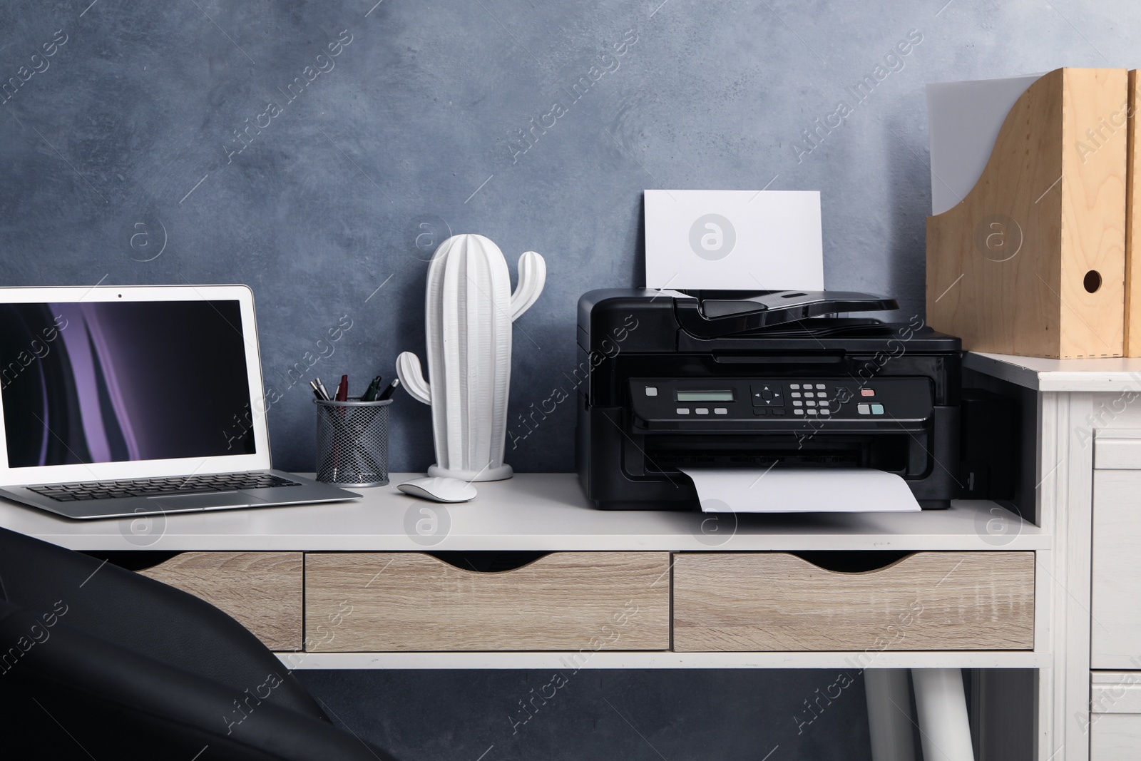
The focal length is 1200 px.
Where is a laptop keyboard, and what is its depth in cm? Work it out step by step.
Location: (160, 487)
Edge pixels: (30, 490), (297, 483)
Apparent size = √((297 - 30)² + (490 - 483)²) = 267 px
Physical size ≈ 27.9 cm
Depth = focal length · physical size / apparent size = 1200 · 27.9 / 267 = 125.4 cm
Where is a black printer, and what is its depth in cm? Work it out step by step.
Location: (760, 391)
Edge pixels: (579, 388), (958, 395)
Apparent size = √((958 - 579)² + (395 - 388)²) = 379 px
Physical size ≈ 37.5 cm
Depth = focal length · physical size / apparent size = 1200 · 37.5 / 379 = 118.7 cm
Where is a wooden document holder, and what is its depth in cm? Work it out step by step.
Location: (1043, 226)
Edge pixels: (1004, 351), (1095, 68)
Apparent size = √((1095 - 1004)² + (351 - 68)²) = 297 px
Physical size ≈ 29.9 cm
Depth = focal length · physical size / apparent size = 1200 · 29.9 / 297 = 120.8 cm
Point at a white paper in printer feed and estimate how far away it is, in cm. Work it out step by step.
Location: (802, 491)
Edge pixels: (697, 488), (914, 496)
Apparent size = √((914 - 697)² + (496 - 488)²) = 217 px
Physical size ≈ 20.4 cm
Depth = focal length · physical size / apparent size = 1200 · 20.4 / 217 = 112.8 cm
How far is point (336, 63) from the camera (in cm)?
141.8
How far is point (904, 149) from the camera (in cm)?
143.9
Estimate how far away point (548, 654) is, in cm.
111.9
